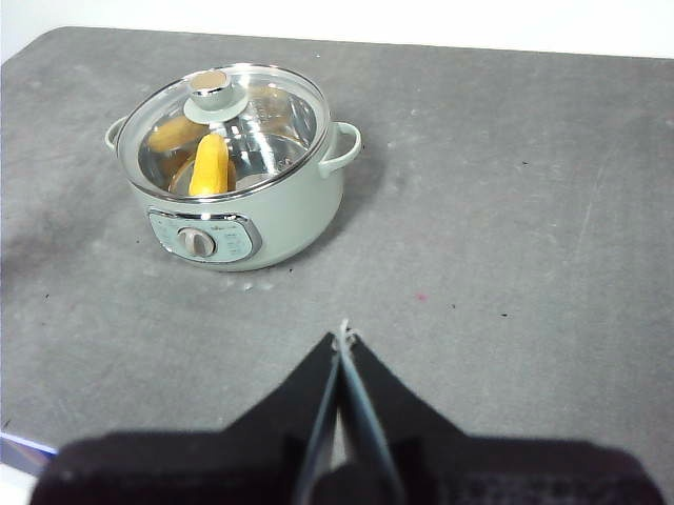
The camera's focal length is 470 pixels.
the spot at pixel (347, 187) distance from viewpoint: 644 mm
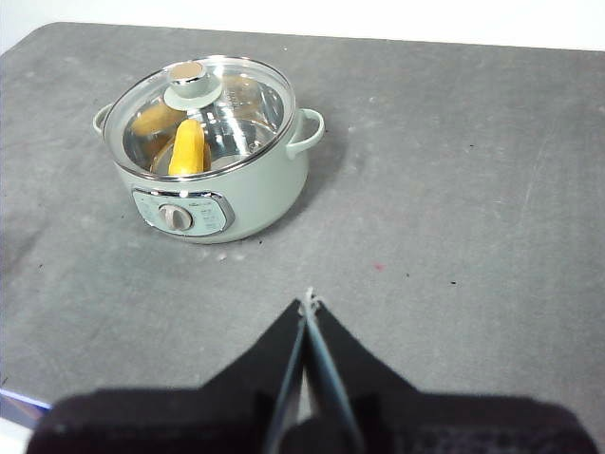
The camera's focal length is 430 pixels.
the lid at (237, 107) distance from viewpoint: 596 mm
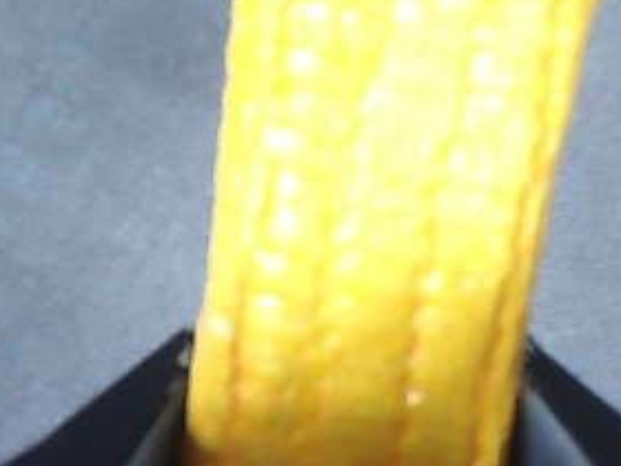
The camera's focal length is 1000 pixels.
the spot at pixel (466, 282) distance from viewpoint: 99 mm
